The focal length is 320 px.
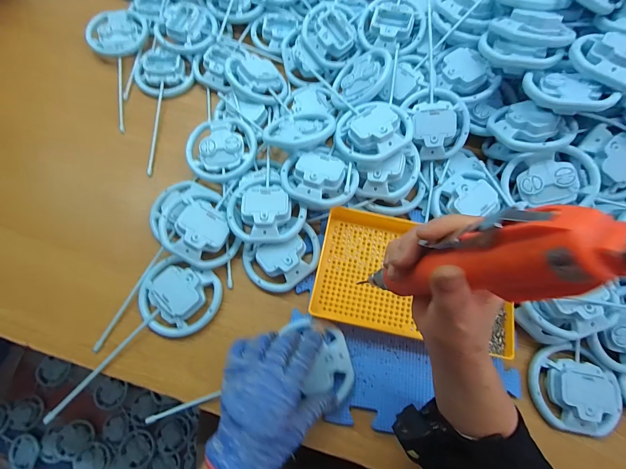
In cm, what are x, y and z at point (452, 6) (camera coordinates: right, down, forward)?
(21.3, -34.8, 48.2)

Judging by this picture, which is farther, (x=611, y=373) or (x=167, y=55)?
(x=167, y=55)

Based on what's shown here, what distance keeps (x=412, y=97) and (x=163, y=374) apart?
0.511m

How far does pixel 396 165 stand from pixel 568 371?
0.328 m

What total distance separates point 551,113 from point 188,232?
49.4cm

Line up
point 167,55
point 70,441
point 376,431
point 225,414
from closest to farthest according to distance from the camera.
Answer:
1. point 225,414
2. point 376,431
3. point 167,55
4. point 70,441

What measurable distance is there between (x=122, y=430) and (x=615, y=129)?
4.619 feet

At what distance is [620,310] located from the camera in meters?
0.373

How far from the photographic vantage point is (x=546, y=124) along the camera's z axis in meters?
0.411

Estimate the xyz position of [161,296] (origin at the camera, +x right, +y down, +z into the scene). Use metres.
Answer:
(-0.189, 0.078, 0.394)

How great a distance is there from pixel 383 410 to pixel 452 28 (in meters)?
0.543

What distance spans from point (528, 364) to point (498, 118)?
0.340 meters

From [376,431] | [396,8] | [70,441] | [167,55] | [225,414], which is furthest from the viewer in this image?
[70,441]

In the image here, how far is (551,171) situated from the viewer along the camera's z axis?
418mm

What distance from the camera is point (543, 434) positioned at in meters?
0.383

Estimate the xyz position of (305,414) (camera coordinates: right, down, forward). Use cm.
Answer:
(-0.8, 18.8, 32.9)

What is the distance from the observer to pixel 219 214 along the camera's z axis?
42.4 cm

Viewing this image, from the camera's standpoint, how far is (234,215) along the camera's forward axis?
0.423 meters

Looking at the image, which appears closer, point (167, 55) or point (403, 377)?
point (403, 377)

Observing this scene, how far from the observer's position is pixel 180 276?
15.71 inches

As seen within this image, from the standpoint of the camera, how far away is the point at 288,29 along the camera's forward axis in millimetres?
559

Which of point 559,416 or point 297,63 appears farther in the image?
point 297,63

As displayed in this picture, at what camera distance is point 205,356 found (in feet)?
1.335
